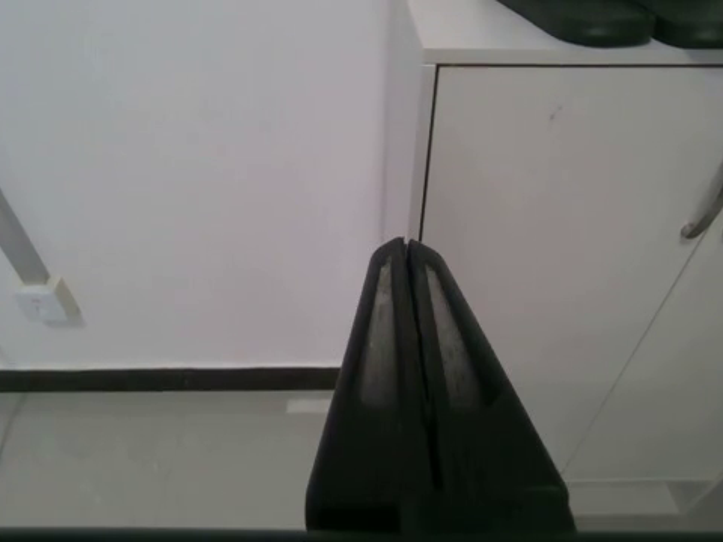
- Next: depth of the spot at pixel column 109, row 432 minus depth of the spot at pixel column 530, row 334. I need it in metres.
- 0.349 m
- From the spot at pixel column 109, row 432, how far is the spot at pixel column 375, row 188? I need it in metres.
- 0.559 m
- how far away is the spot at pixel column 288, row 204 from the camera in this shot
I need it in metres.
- 0.580 m
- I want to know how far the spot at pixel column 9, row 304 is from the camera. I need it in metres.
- 0.679 m
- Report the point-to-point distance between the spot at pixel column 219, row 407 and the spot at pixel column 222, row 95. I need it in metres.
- 0.491 m
